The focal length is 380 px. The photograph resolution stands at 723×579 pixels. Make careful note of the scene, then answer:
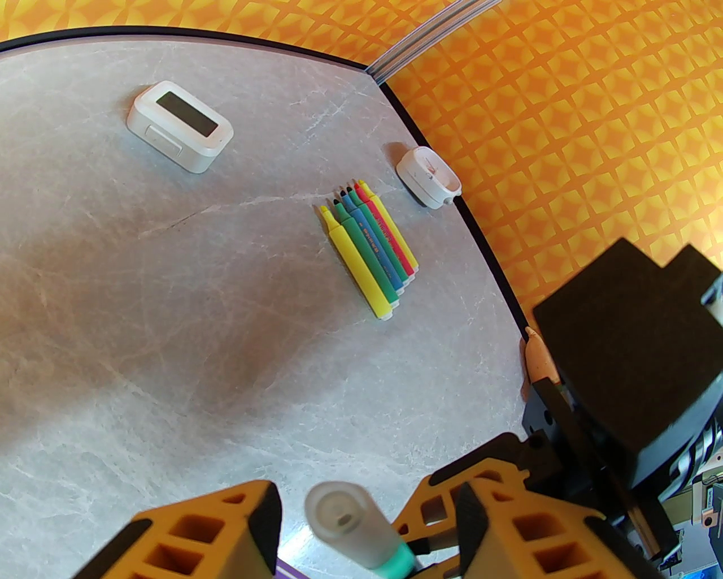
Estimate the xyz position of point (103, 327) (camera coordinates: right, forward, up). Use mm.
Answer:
(-150, 182, -13)

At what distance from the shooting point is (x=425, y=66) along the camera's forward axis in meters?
0.629

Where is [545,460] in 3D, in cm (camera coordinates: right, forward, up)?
(6.9, 11.9, -5.8)

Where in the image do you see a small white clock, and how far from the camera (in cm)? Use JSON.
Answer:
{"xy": [428, 176], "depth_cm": 48.4}

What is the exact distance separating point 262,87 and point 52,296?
328 millimetres

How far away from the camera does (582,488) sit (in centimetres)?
10.5

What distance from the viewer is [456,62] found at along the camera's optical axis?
594 millimetres

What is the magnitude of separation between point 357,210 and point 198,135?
0.594ft

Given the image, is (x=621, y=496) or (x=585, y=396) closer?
(x=585, y=396)

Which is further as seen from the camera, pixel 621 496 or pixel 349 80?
pixel 349 80

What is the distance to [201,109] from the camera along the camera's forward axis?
0.261 meters

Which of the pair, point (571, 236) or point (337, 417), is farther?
point (571, 236)

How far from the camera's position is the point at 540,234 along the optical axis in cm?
63.4

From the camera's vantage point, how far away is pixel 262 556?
6.8 centimetres

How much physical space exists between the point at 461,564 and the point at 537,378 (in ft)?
1.827

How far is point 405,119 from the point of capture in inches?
25.63

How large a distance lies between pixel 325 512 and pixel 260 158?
0.321 m

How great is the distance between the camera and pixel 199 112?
0.258m
